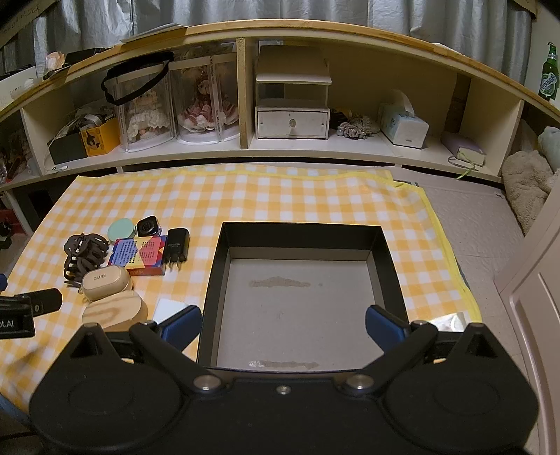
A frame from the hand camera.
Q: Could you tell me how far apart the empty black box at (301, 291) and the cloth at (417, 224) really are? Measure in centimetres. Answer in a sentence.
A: Measured point to point, the empty black box at (301, 291) and the cloth at (417, 224) are 23.1 centimetres apart.
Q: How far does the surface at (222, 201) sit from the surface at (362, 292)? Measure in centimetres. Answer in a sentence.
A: Taking depth into account, the surface at (362, 292) and the surface at (222, 201) are 25.8 centimetres apart.
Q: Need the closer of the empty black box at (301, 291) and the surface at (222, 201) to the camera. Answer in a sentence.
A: Of the surface at (222, 201) and the empty black box at (301, 291), the one nearer the lens is the empty black box at (301, 291).
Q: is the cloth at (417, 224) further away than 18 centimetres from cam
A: Yes
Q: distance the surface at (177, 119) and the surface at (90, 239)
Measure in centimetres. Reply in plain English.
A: Straight-line distance, the surface at (177, 119) to the surface at (90, 239): 41.4 centimetres.
